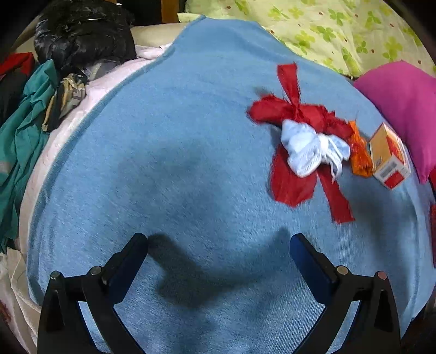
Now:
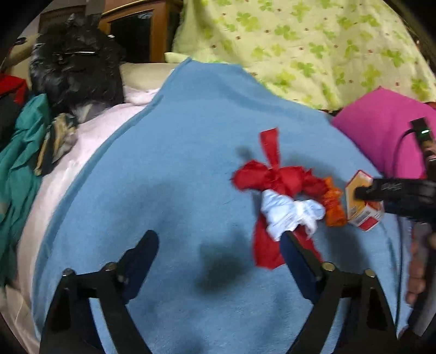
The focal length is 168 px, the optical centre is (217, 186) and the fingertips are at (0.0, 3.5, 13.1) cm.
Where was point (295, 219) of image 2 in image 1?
[318, 153]
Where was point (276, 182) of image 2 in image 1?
[297, 115]
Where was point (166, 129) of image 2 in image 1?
[178, 73]
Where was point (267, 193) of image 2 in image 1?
[287, 122]
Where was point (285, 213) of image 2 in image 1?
[308, 141]
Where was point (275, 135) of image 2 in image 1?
[294, 70]
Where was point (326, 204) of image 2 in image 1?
[351, 147]
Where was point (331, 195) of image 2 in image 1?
[356, 140]
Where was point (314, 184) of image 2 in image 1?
[338, 125]
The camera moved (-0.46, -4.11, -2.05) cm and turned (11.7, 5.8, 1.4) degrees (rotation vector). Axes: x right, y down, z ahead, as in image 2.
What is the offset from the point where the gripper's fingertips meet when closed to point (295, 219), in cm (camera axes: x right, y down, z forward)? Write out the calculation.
Same point in image 1: (318, 153)
Lens distortion: too large to triangulate
Estimated depth ≈ 16.5 cm
Right of the camera ≈ 8.4 cm
Down from the camera ≈ 3.6 cm
Offset = (right, down, depth) - fingertips = (8.4, 3.6, 16.5) - (0.0, 3.5, 13.1) = (8.4, 0.1, 3.4) cm
Is that point where the fingertips would close? no
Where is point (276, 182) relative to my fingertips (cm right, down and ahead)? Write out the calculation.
Same point in image 1: (297, 115)
Lens distortion: too large to triangulate
Estimated depth ≈ 20.1 cm
Right of the camera ≈ 7.5 cm
Down from the camera ≈ -0.5 cm
Offset = (right, down, depth) - fingertips = (7.5, -0.5, 20.1) - (0.0, 3.5, 13.1) = (7.5, -4.0, 7.0) cm
Is that point where the fingertips would close? no
